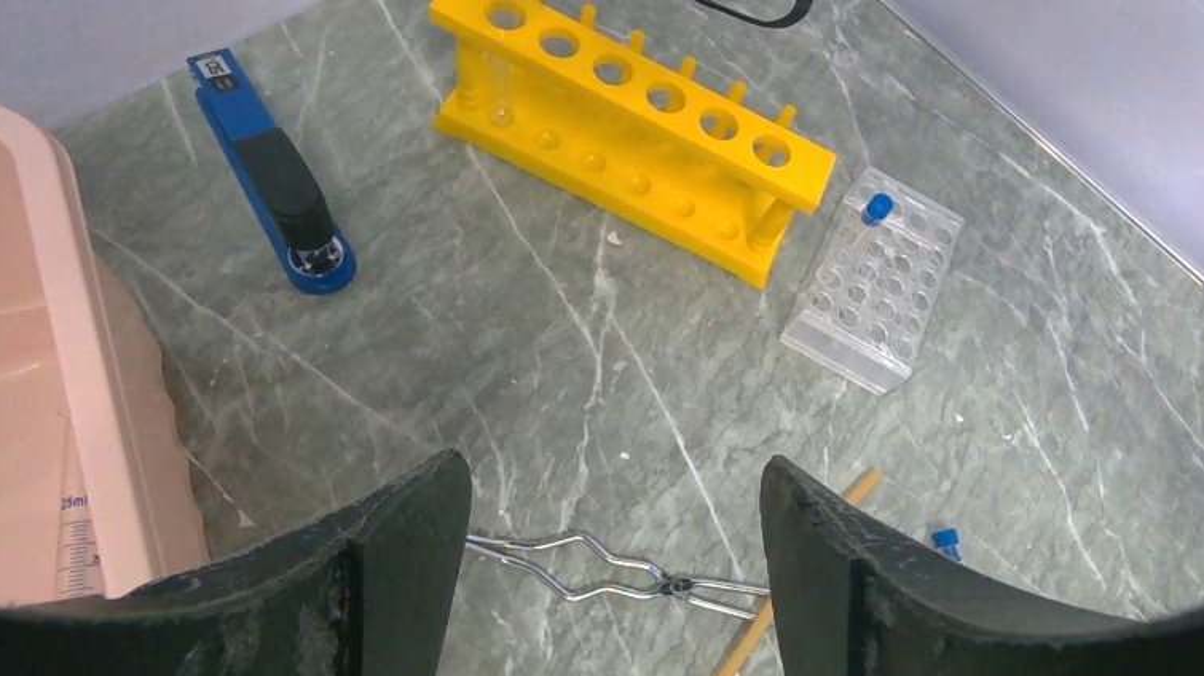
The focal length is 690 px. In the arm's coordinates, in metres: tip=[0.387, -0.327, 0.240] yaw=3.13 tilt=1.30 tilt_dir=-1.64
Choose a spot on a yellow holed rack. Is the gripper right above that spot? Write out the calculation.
Yellow holed rack: at (542, 115)
Spot straight below the gripper: (543, 589)
Gap right in the image ≈ -0.021 m
Gap up in the image ≈ 0.288 m
Image right, in the arm's axes = (cos(yaw), sin(yaw)) = (cos(3.13), sin(3.13)) = (-1.000, 0.012)
Image up, in the arm's axes = (-sin(yaw), cos(yaw)) = (-0.012, -1.000)
Move = gap right · image right + gap up · image up = -0.021 · (-1.000, 0.012) + 0.288 · (-0.012, -1.000) = (0.018, -0.288) m
Target = tip + move = (0.387, -0.327) + (0.018, -0.288) = (0.405, -0.615) m
Distance to move = √(0.018² + (-0.288)²) = 0.289 m
Lined up (within 0.02 m)? 0.289 ≥ 0.02, so no
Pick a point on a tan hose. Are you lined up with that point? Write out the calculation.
Tan hose: at (861, 487)
Spot straight below the gripper: (543, 589)
Gap right in the image ≈ 0.183 m
Gap up in the image ≈ 0.065 m
Image right, in the arm's axes = (cos(yaw), sin(yaw)) = (cos(3.13), sin(3.13)) = (-1.000, 0.012)
Image up, in the arm's axes = (-sin(yaw), cos(yaw)) = (-0.012, -1.000)
Move = gap right · image right + gap up · image up = 0.183 · (-1.000, 0.012) + 0.065 · (-0.012, -1.000) = (-0.184, -0.063) m
Target = tip + move = (0.387, -0.327) + (-0.184, -0.063) = (0.203, -0.390) m
Distance to move = √((-0.184)² + (-0.063)²) = 0.194 m
Lined up (within 0.02 m)? 0.194 ≥ 0.02, so no
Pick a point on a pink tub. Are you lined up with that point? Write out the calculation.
Pink tub: at (96, 381)
Spot straight below the gripper: (543, 589)
Gap right in the image ≈ -0.149 m
Gap up in the image ≈ 0.040 m
Image right, in the arm's axes = (cos(yaw), sin(yaw)) = (cos(3.13), sin(3.13)) = (-1.000, 0.012)
Image up, in the arm's axes = (-sin(yaw), cos(yaw)) = (-0.012, -1.000)
Move = gap right · image right + gap up · image up = -0.149 · (-1.000, 0.012) + 0.040 · (-0.012, -1.000) = (0.149, -0.042) m
Target = tip + move = (0.387, -0.327) + (0.149, -0.042) = (0.536, -0.369) m
Distance to move = √(0.149² + (-0.042)²) = 0.155 m
Lined up (within 0.02 m)? 0.155 ≥ 0.02, so no
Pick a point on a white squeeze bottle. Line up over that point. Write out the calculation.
White squeeze bottle: at (78, 550)
Spot straight below the gripper: (543, 589)
Gap right in the image ≈ -0.215 m
Gap up in the image ≈ 0.009 m
Image right, in the arm's axes = (cos(yaw), sin(yaw)) = (cos(3.13), sin(3.13)) = (-1.000, 0.012)
Image up, in the arm's axes = (-sin(yaw), cos(yaw)) = (-0.012, -1.000)
Move = gap right · image right + gap up · image up = -0.215 · (-1.000, 0.012) + 0.009 · (-0.012, -1.000) = (0.215, -0.012) m
Target = tip + move = (0.387, -0.327) + (0.215, -0.012) = (0.602, -0.339) m
Distance to move = √(0.215² + (-0.012)²) = 0.215 m
Lined up to begin with (within 0.02 m)? 0.215 ≥ 0.02, so no
